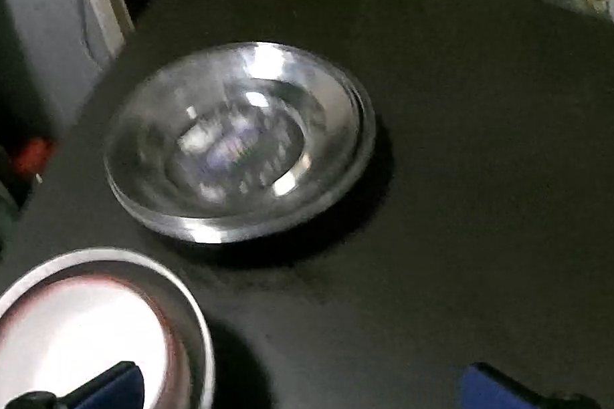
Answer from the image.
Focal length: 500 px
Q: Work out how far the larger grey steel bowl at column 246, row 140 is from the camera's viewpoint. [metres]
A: 0.32 m
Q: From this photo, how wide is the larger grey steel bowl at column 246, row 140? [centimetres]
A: 17 cm
